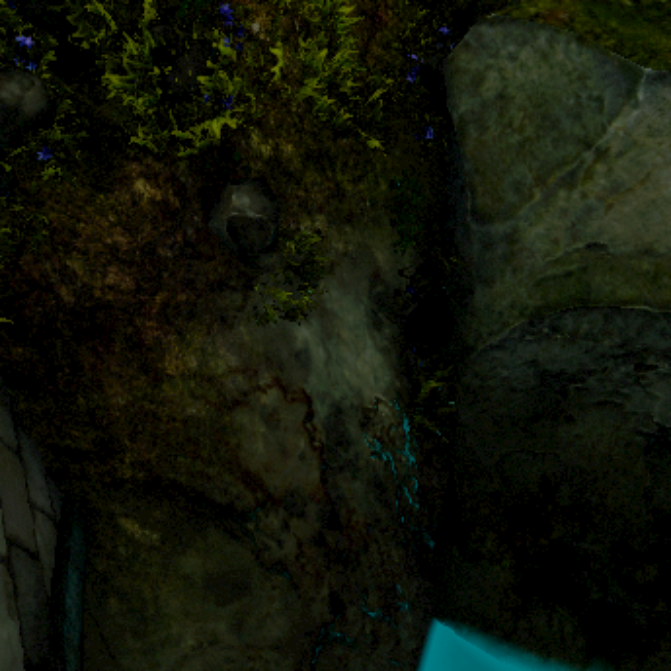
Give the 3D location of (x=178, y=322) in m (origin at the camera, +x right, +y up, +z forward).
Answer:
(-1.39, 0.15, 5.51)

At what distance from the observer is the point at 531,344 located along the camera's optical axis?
719 cm

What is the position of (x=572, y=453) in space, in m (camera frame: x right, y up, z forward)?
(3.07, -1.46, 8.54)

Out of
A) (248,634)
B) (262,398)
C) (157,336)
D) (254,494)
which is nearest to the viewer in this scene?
(157,336)

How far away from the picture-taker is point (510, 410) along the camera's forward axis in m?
8.22

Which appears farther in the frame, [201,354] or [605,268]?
[605,268]

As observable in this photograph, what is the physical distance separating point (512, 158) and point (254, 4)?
9.67 ft

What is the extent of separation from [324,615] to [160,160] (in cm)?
533

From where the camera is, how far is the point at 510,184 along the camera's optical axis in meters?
6.29

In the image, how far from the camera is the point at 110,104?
16.5 feet

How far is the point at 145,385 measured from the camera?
5.52 meters

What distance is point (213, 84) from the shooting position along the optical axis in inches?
197

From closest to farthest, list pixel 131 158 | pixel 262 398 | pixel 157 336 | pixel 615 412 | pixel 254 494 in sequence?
pixel 131 158 < pixel 157 336 < pixel 262 398 < pixel 254 494 < pixel 615 412

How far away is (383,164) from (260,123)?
4.97 feet

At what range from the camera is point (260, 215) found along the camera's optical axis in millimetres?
4970

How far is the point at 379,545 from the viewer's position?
25.3 ft

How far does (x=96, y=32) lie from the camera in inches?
190

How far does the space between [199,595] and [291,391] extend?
2.15 meters

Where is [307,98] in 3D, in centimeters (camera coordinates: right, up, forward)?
(-27, 225, 561)

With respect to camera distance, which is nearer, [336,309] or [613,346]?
[336,309]

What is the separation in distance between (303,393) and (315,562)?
6.82 feet

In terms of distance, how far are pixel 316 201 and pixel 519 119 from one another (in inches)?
86.8

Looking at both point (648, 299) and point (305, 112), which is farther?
point (648, 299)
